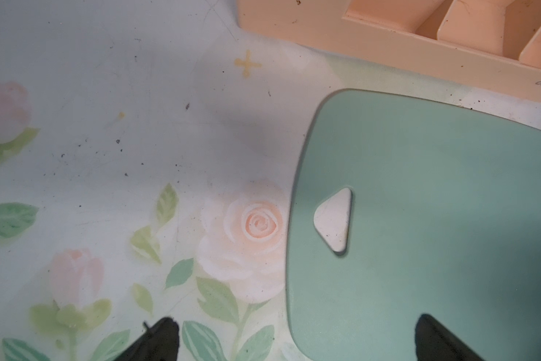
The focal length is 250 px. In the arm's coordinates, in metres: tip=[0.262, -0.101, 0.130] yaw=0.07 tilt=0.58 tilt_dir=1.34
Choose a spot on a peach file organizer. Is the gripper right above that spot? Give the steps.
Peach file organizer: at (516, 20)
Where the gripper would land: (272, 243)
Offset right in the picture ≈ 0.214 m
Offset up in the picture ≈ 0.184 m
Picture right, in the arm's axes = (cos(yaw), sin(yaw)) = (cos(0.07), sin(0.07)) = (0.998, 0.070)
Picture up, in the arm's axes = (-sin(yaw), cos(yaw)) = (-0.070, 0.998)
Move = offset right × picture right + offset up × picture up = 0.214 × (0.998, 0.070) + 0.184 × (-0.070, 0.998) = (0.201, 0.199) m
Goal = tip + move = (0.262, -0.101) + (0.201, 0.199) = (0.463, 0.098) m
Distance to move = √(0.201² + 0.199²) = 0.283 m
Lined up (within 0.02 m)? 0.283 ≥ 0.02, so no
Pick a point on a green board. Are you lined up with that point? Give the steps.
Green board: at (460, 180)
Where the gripper would land: (272, 243)
Offset right in the picture ≈ 0.188 m
Offset up in the picture ≈ 0.051 m
Picture right, in the arm's axes = (cos(yaw), sin(yaw)) = (cos(0.07), sin(0.07)) = (0.998, 0.070)
Picture up, in the arm's axes = (-sin(yaw), cos(yaw)) = (-0.070, 0.998)
Move = offset right × picture right + offset up × picture up = 0.188 × (0.998, 0.070) + 0.051 × (-0.070, 0.998) = (0.184, 0.064) m
Goal = tip + move = (0.262, -0.101) + (0.184, 0.064) = (0.446, -0.037) m
Distance to move = √(0.184² + 0.064²) = 0.195 m
Lined up (within 0.02 m)? 0.195 ≥ 0.02, so no
